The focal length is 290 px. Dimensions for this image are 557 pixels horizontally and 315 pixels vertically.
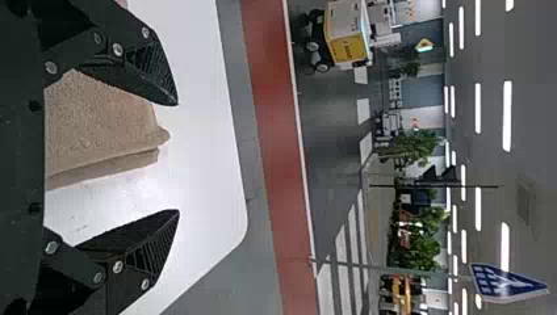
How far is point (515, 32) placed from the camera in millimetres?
4624

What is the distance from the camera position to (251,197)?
7.104 ft

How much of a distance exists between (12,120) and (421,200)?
46.005 ft

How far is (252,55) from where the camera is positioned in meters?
2.263

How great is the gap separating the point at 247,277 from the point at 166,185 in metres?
1.948

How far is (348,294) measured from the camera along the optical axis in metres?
4.774

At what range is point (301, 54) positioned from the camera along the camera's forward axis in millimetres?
3258

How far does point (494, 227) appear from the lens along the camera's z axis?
614.7cm

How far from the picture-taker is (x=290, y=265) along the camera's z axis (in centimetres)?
278.7

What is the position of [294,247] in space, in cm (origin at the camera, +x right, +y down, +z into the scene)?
(12.2, 91.9, 287.2)

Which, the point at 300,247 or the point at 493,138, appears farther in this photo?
the point at 493,138

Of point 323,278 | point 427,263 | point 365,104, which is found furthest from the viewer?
point 427,263

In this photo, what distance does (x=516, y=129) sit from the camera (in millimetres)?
4696

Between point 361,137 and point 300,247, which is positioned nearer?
point 300,247

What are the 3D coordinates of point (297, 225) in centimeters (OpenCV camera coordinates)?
(15.4, 71.7, 297.0)

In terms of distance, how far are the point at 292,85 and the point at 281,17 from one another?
2.182 feet

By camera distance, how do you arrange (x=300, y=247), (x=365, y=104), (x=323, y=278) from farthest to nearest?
(x=365, y=104) > (x=323, y=278) > (x=300, y=247)

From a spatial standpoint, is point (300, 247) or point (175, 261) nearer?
point (175, 261)

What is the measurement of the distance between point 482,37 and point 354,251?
5.715 m

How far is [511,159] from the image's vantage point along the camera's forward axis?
498.1 centimetres

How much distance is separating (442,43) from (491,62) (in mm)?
7685

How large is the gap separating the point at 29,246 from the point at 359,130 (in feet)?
21.634

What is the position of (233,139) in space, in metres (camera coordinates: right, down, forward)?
(-0.085, -0.028, 0.491)
